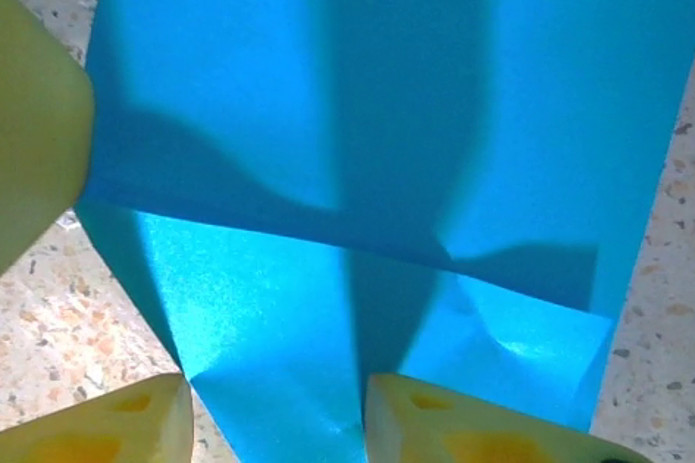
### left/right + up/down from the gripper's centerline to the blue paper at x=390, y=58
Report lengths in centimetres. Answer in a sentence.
Shift 2.0 centimetres to the right and 4.8 centimetres up.

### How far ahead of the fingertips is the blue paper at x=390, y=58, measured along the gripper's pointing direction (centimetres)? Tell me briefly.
3.4 centimetres in the pointing direction.

